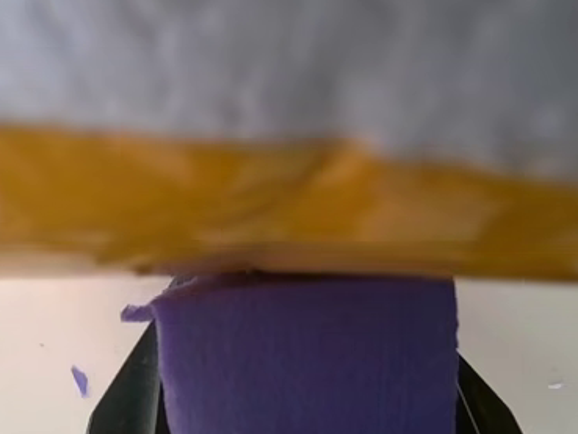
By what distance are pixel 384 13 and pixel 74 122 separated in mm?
24

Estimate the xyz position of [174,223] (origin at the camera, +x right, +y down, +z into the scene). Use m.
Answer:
(-0.010, 0.001, 0.056)

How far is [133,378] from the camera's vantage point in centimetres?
6.9

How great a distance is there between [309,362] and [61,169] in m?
0.029

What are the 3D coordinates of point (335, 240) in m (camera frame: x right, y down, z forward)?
(0.004, 0.002, 0.061)

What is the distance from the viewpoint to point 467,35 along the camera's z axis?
1.81 inches

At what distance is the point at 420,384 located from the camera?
61mm

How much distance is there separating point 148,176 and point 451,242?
0.031m

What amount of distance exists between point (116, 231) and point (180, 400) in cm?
1.8

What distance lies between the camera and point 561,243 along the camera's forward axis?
0.218 ft

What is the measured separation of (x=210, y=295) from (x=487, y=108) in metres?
0.030

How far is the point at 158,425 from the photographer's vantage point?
63mm

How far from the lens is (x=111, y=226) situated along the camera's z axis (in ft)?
0.180

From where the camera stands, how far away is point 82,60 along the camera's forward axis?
4.2cm

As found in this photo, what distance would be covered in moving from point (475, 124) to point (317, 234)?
17 millimetres

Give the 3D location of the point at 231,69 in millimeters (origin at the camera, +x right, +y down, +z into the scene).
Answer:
(-4, -11, 45)

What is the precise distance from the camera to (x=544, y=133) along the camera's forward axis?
5.3cm

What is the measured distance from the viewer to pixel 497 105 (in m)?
0.050
